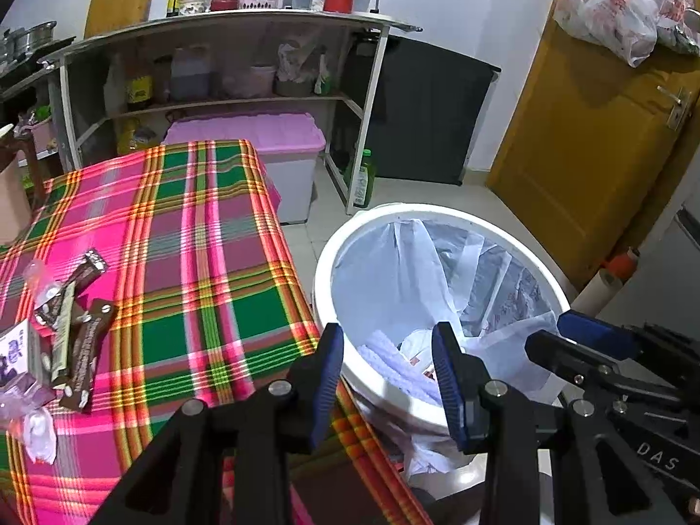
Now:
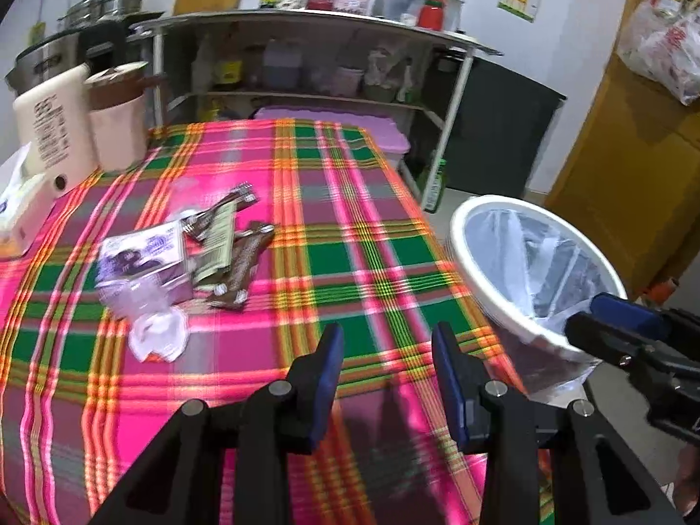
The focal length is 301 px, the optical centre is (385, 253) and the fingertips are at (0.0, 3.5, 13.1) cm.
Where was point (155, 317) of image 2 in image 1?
[34, 418]
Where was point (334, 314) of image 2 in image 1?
[166, 414]
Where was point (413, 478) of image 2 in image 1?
out of view
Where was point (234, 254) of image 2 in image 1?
[75, 349]
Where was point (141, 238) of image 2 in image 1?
[6, 342]
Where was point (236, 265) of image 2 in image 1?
[77, 361]
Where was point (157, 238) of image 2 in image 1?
[14, 343]
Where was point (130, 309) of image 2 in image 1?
[15, 413]
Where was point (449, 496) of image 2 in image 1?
out of view
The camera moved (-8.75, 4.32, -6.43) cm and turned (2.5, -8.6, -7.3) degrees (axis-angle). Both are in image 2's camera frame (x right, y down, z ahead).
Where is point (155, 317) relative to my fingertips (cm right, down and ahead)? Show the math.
Match in image 1: (34, 418)
Lens distortion: too large to triangulate
Depth ≈ 15.9 cm
Right of the camera ≈ -15.8 cm
Down from the camera ≈ 4.4 cm
Offset = (right, down, depth) − fingertips = (-15.8, 4.4, 15.9) − (0.0, 3.5, 13.1) = (-15.8, 0.9, 2.8) cm
Between the fingers? no
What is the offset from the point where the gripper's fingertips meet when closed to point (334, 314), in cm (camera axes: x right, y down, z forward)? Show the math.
Match in image 1: (166, 414)
Lens distortion: too large to triangulate
Depth ≈ 20.3 cm
Right of the camera ≈ -3.5 cm
Down from the camera ≈ 4.3 cm
Offset = (right, down, depth) − fingertips = (-3.5, 4.3, 20.3) − (0.0, 3.5, 13.1) = (-3.5, 0.8, 7.2) cm
Between the fingers? no
